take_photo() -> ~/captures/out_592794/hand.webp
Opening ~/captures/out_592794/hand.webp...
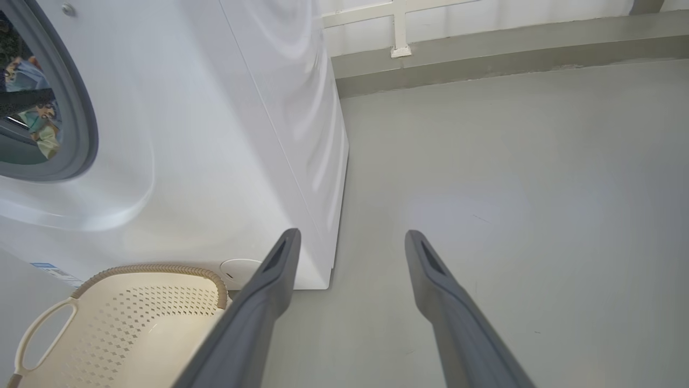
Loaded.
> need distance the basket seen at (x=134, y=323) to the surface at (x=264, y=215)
About 367 millimetres.
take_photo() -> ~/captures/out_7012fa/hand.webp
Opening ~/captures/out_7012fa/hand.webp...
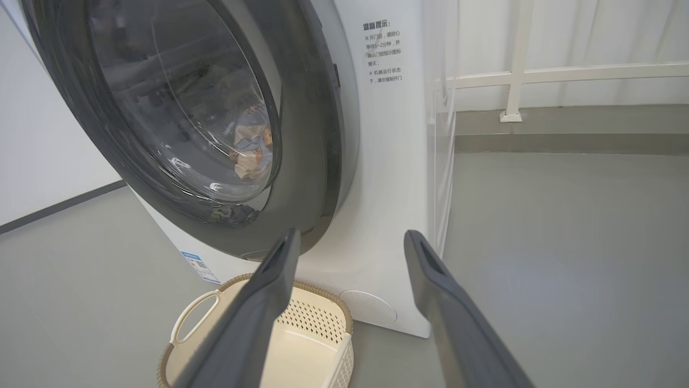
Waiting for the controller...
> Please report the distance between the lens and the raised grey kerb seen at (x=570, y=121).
About 831 millimetres.
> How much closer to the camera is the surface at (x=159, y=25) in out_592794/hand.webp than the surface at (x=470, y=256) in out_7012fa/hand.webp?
408 millimetres.
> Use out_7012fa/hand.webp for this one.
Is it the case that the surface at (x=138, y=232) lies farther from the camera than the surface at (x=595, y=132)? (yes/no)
Yes.
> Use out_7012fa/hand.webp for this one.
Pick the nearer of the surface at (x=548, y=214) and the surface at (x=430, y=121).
The surface at (x=430, y=121).
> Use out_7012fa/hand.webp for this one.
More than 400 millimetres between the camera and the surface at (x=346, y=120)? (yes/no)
No.
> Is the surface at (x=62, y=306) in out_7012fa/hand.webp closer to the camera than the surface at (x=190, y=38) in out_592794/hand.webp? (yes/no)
No.
